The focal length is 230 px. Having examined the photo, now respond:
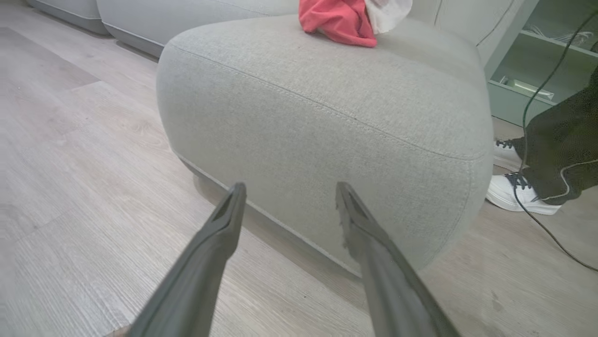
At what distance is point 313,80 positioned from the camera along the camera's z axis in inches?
11.35

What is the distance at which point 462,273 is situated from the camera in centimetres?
50.3

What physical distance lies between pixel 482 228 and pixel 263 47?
721mm

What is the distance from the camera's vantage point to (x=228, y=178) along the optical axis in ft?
1.358

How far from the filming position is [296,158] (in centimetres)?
30.0

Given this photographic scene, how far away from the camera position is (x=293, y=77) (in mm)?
295

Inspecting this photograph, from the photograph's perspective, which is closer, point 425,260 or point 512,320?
point 425,260

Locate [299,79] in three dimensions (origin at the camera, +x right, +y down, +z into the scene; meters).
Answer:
(0.003, -0.104, 0.292)

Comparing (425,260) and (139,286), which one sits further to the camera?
(139,286)

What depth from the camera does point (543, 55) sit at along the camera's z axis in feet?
3.590

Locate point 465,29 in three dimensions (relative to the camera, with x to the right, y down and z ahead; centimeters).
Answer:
(92.8, -72.4, 121.6)

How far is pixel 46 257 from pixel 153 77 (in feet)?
2.767

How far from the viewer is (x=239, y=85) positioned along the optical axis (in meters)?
0.316

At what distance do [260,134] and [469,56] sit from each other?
0.552m

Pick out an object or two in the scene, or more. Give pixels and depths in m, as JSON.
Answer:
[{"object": "seat", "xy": [327, 116], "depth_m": 0.268}]

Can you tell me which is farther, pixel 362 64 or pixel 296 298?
pixel 296 298

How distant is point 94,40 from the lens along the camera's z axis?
1.249m

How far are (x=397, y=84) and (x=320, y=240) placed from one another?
249mm
